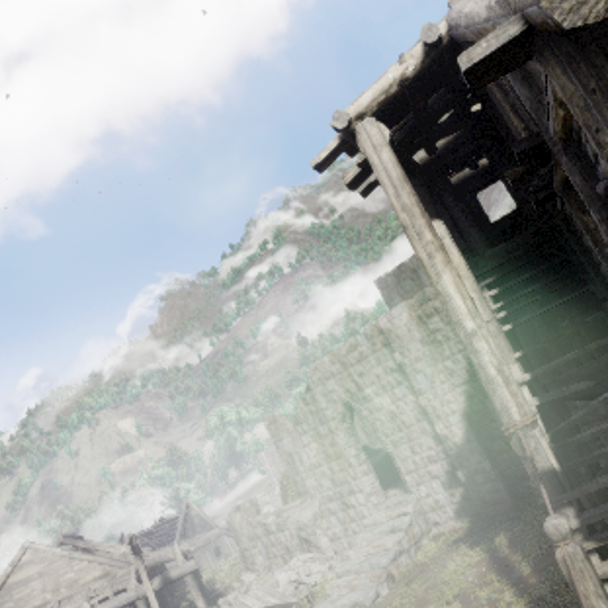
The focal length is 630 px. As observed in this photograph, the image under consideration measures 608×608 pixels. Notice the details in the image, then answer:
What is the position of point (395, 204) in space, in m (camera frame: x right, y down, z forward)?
(1.39, -1.59, 9.70)

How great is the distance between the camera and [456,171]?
1588cm

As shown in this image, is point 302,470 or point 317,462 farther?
point 302,470

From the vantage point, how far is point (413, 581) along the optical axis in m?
20.2

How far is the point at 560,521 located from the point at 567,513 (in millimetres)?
1401

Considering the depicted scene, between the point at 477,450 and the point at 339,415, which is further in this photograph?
the point at 339,415

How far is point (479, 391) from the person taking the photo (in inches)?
832

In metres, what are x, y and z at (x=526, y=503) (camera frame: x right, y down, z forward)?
(6.79, 6.02, 20.64)

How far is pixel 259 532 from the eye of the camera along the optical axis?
30.7 metres

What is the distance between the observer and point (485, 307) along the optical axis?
1136 cm

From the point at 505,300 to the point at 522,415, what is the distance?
12.7ft

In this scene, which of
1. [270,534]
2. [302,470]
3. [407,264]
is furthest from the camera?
[407,264]

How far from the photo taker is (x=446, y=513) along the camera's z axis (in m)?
23.0

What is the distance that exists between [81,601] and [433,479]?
1832 centimetres

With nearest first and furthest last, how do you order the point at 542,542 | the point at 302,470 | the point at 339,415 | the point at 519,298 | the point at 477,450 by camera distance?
the point at 519,298
the point at 542,542
the point at 477,450
the point at 339,415
the point at 302,470

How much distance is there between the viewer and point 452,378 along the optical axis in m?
21.8

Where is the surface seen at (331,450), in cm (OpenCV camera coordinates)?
(100, 580, 2631)

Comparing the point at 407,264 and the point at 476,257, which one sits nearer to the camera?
the point at 476,257

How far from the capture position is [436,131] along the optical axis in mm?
12379

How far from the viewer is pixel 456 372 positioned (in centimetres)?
2163

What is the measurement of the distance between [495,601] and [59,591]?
23.2 m

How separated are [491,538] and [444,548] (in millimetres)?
1793

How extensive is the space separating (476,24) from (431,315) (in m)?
15.7
